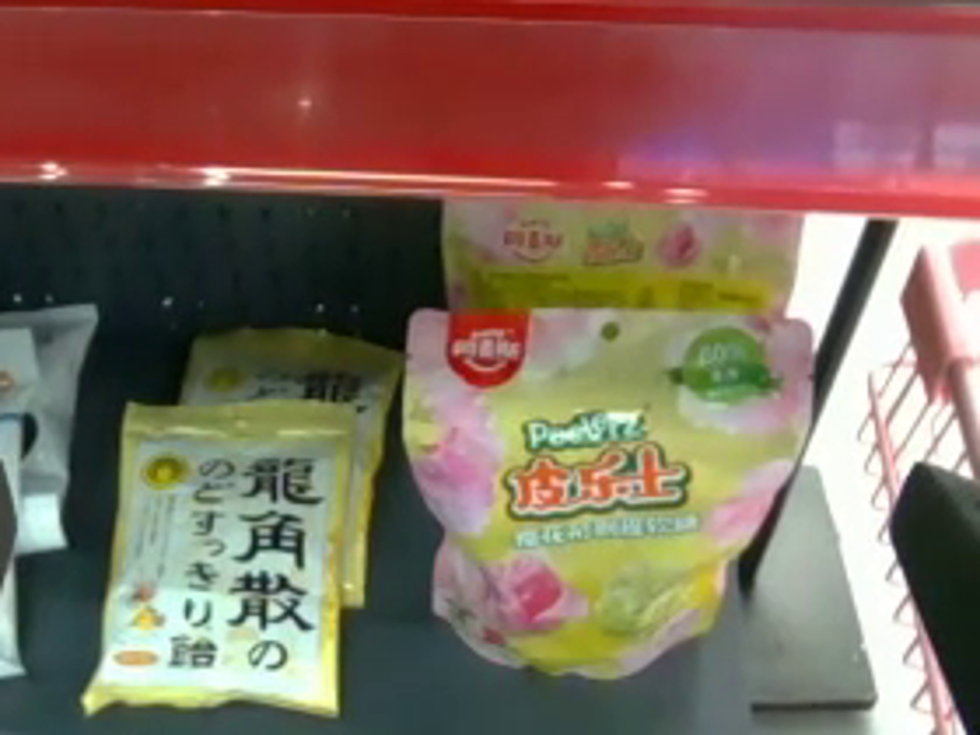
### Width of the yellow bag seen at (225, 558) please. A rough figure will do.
0.13 m

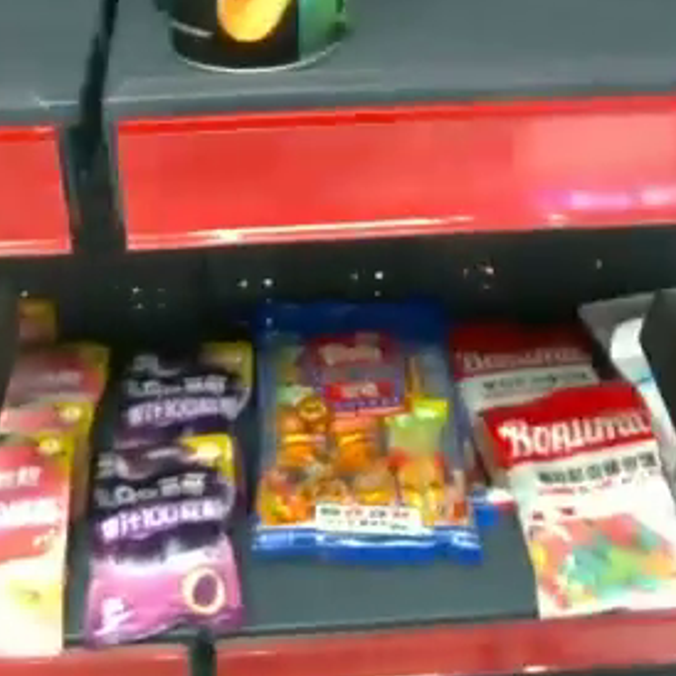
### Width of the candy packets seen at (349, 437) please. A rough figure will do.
0.16 m

